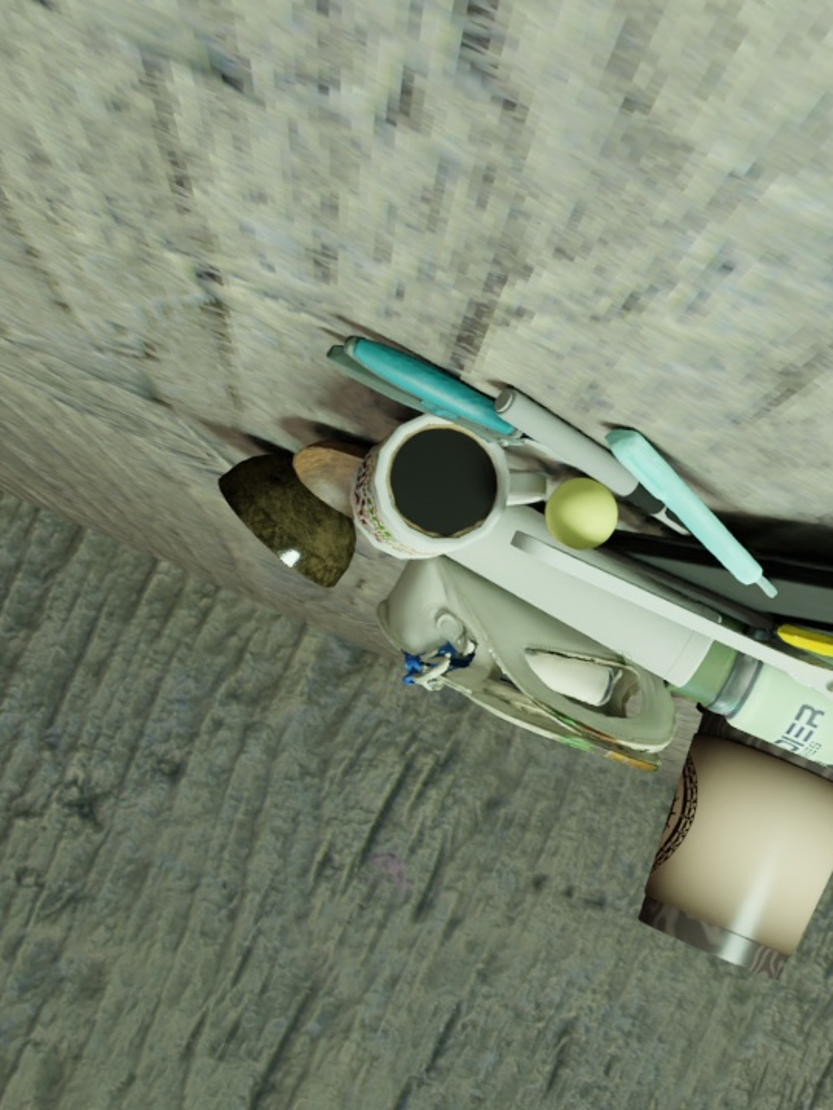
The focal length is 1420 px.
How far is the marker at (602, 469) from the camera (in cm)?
71.7
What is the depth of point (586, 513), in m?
0.764
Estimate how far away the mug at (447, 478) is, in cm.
81.0
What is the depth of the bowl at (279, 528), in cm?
109.6
